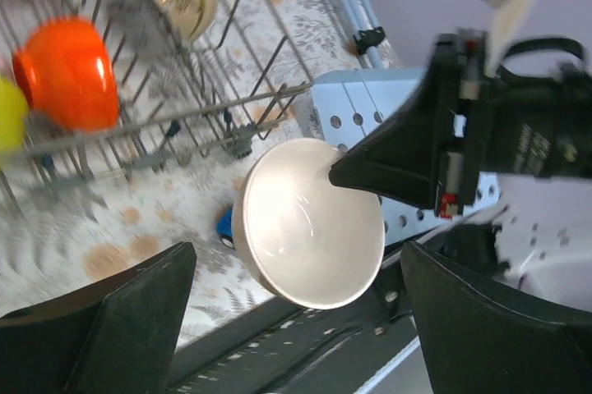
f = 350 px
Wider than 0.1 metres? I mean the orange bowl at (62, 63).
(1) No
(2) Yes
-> 1
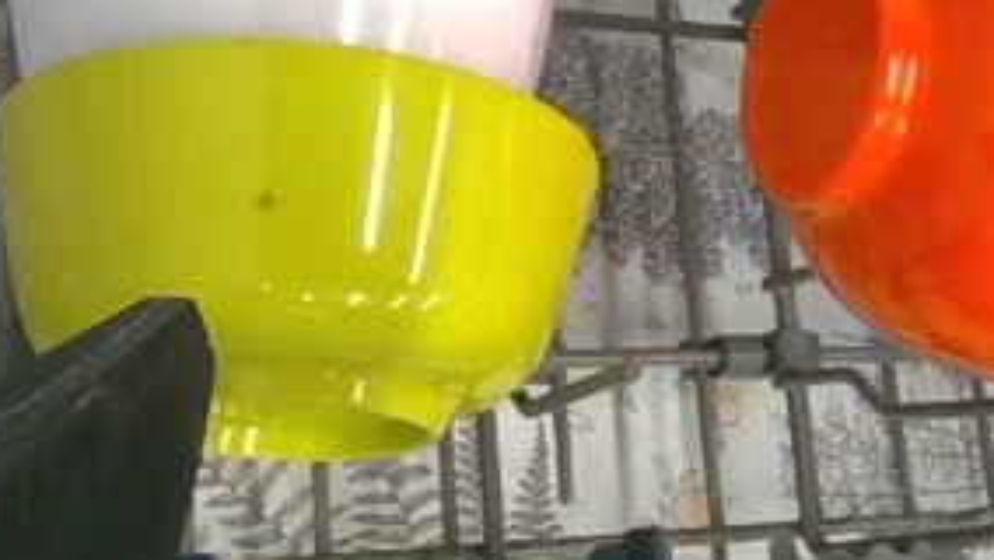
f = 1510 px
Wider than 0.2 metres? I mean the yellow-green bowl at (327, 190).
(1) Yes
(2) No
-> 2
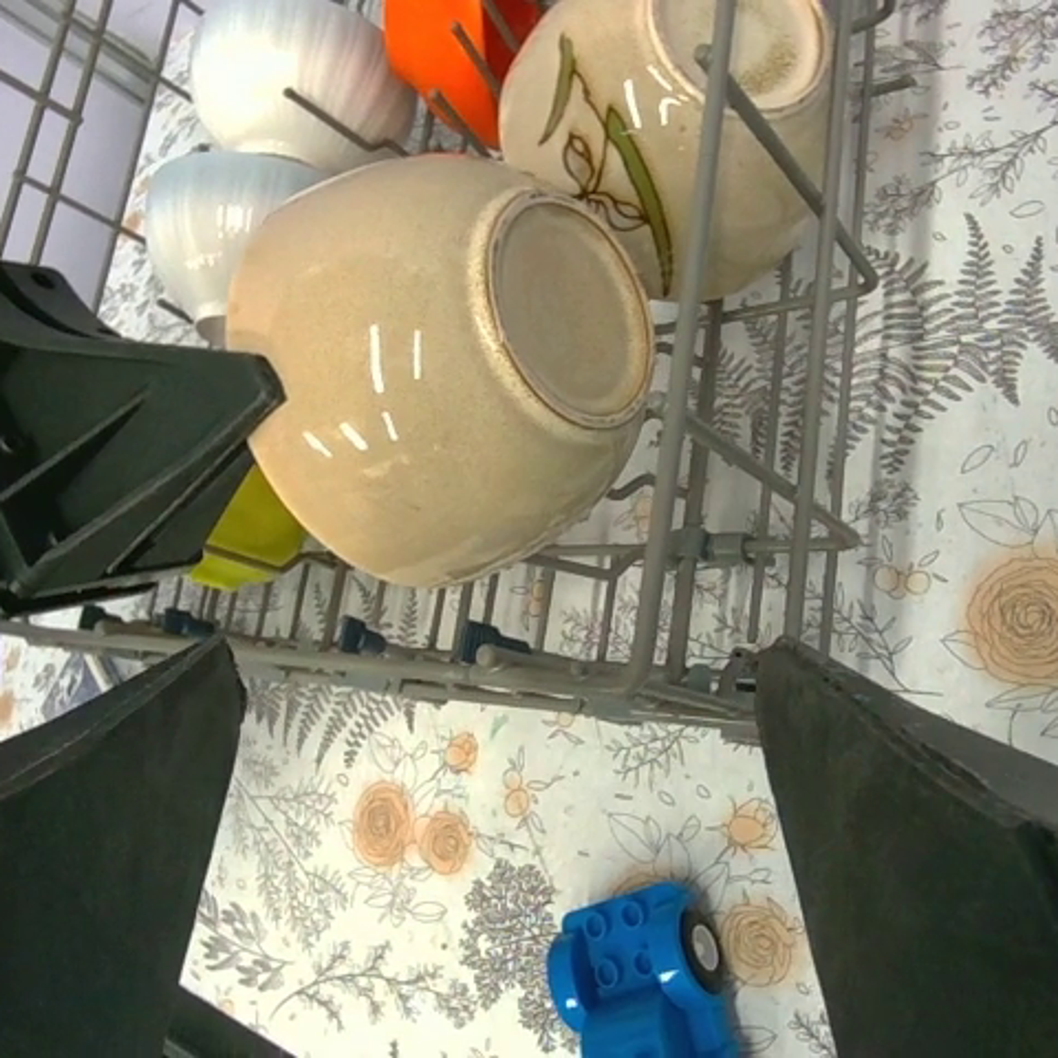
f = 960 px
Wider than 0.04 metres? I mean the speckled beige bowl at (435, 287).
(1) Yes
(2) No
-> 1
